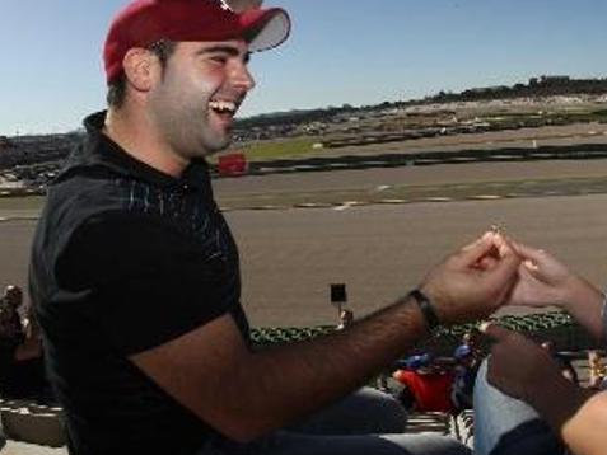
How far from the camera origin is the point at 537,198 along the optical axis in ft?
140

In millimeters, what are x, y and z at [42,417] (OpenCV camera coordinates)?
(-1834, 1347, 6045)

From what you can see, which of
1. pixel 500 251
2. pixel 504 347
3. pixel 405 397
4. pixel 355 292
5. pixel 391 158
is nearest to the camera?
pixel 504 347

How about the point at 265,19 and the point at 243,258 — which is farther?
the point at 243,258

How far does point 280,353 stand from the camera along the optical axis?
7.54ft

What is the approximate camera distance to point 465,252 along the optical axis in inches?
101

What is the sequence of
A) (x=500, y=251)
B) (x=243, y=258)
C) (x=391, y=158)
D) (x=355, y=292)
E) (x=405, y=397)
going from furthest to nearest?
1. (x=391, y=158)
2. (x=243, y=258)
3. (x=355, y=292)
4. (x=405, y=397)
5. (x=500, y=251)

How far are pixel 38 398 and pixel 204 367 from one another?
777 cm

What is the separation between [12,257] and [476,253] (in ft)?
140

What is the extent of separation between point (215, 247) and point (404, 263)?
2833 centimetres

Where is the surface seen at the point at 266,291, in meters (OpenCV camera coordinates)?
(-1.25, 2.22, 28.58)

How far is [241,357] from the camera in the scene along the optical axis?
2220 millimetres

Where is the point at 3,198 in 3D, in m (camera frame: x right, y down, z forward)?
(-27.60, -2.68, 78.97)

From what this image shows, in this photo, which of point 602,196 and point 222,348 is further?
point 602,196

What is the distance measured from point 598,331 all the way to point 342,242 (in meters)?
33.6

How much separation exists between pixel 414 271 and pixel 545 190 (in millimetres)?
19936

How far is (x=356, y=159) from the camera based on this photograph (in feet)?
261

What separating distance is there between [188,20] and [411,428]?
13.8ft

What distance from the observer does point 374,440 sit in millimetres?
2505

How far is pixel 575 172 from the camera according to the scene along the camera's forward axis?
55.3 meters

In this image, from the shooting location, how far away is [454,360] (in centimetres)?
1312

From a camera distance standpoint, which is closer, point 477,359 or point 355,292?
point 477,359

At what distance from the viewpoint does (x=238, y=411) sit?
221cm
